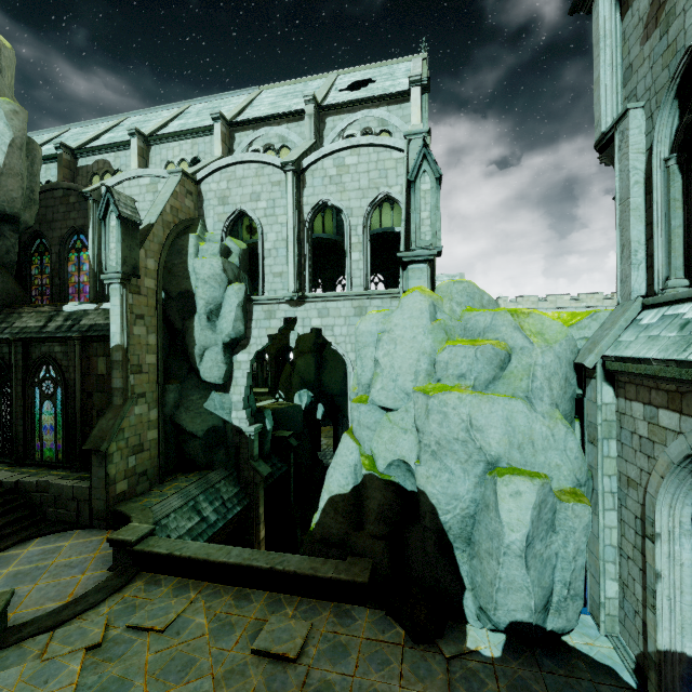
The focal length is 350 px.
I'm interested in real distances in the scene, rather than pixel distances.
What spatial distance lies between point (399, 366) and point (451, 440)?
275cm

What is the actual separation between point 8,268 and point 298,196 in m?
15.8

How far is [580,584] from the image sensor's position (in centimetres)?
716

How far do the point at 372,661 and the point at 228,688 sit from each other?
2923 millimetres

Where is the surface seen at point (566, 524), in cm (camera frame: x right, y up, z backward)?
(453, -368, -712)

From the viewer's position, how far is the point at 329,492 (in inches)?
422

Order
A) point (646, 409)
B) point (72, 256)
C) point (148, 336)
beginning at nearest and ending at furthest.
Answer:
point (646, 409) < point (148, 336) < point (72, 256)

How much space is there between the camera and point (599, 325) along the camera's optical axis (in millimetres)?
8422

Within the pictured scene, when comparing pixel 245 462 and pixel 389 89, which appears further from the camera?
pixel 389 89

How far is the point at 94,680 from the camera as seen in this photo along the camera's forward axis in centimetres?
693

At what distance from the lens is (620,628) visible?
25.0ft

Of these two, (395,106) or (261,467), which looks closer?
(261,467)

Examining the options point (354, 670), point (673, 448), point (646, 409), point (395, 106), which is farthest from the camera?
point (395, 106)

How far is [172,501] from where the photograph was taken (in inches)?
545

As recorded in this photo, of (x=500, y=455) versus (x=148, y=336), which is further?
(x=148, y=336)

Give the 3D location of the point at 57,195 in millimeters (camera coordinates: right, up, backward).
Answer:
(-16877, 8835, -20266)

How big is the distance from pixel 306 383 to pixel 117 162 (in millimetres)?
20972

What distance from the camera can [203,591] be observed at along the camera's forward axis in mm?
9500

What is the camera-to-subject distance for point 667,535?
20.1ft

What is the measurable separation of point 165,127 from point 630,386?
3014cm

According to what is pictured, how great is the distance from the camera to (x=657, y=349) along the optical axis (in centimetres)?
604

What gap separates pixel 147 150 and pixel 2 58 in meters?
7.06

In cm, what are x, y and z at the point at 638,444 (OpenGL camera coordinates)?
(580, -196, -687)
